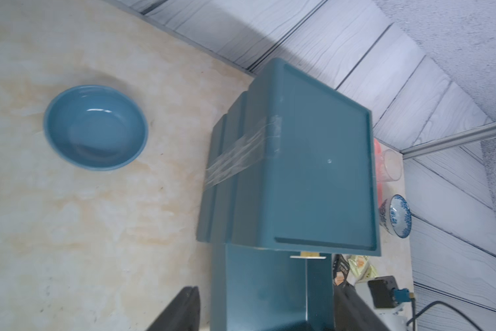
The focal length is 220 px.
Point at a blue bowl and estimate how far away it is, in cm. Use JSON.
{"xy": [96, 127], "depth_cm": 33.7}
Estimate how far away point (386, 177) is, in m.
0.69
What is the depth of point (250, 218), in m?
0.23
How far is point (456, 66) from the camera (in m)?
0.54
